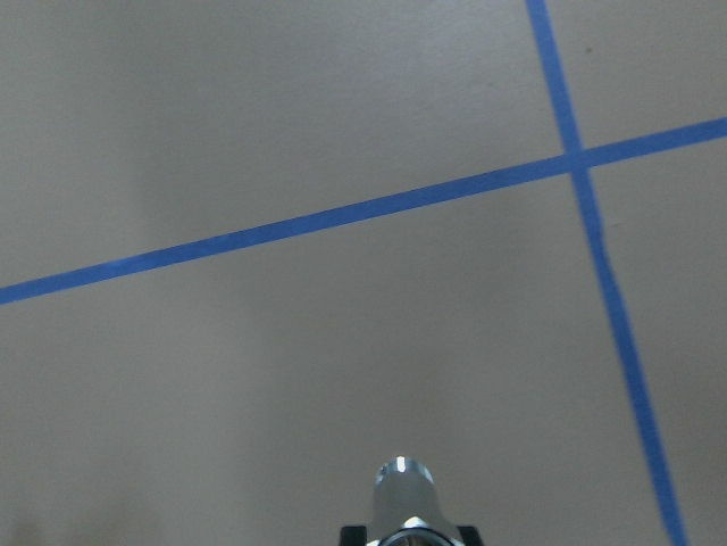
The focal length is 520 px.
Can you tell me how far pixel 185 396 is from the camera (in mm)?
299

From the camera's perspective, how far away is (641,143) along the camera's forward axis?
0.274 metres

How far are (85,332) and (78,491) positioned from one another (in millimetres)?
93

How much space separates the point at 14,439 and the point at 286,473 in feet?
0.548

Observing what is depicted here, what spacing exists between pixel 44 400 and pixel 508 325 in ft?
0.890

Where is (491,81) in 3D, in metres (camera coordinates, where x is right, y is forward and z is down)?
(0.069, 0.283, -0.103)

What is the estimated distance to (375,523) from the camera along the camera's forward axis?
16.3cm

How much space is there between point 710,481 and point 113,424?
0.327 meters

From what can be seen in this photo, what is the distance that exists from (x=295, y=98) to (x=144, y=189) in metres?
0.102

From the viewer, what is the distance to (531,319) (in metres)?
0.279

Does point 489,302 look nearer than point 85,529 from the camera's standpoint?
Yes

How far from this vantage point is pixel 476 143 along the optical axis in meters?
0.284

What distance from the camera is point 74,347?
0.307 meters

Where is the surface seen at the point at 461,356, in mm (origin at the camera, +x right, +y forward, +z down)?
(53, 283, 46)

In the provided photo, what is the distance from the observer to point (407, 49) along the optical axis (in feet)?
0.946

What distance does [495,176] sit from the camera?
0.926 feet

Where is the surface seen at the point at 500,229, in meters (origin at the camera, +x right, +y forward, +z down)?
(0.073, 0.282, -0.022)

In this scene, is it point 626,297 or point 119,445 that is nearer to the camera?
point 626,297

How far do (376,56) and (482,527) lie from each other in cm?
26.2

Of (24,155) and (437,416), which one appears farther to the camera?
(24,155)

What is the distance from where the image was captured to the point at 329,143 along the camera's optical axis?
292mm
